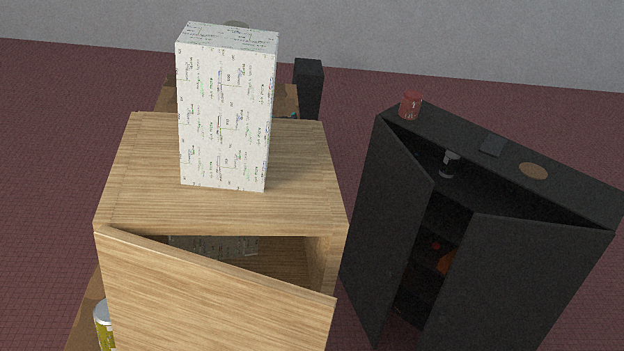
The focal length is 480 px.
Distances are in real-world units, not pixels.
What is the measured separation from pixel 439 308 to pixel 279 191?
47.51 inches

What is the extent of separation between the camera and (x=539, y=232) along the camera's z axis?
4.559 ft

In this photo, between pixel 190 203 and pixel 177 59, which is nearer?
pixel 177 59

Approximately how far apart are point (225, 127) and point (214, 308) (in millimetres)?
193

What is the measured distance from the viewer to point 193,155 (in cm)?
54.3

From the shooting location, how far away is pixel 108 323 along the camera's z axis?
83.8 centimetres

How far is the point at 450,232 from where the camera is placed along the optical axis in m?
1.83

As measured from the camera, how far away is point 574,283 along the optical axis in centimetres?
150.7

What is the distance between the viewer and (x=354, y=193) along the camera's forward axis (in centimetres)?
282.2

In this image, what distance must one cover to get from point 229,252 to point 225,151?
206 millimetres

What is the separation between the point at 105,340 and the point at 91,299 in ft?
0.58

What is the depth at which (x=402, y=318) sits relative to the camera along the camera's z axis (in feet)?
7.00

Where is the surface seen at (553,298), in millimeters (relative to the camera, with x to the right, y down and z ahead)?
(780, 397, 1552)

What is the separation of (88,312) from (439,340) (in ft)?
3.96

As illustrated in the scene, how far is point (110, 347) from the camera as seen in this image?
876 millimetres

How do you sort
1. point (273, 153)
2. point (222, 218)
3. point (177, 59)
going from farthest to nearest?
point (273, 153) → point (222, 218) → point (177, 59)

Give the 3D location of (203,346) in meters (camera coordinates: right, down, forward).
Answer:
(-0.125, 0.196, 0.550)

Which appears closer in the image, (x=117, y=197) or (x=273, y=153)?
(x=117, y=197)

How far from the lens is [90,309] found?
3.261ft

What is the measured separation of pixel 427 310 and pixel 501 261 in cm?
79.8

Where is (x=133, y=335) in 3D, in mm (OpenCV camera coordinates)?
(-216, 193, 579)

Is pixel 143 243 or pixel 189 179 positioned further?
pixel 189 179

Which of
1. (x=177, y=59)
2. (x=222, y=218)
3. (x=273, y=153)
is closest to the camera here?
(x=177, y=59)
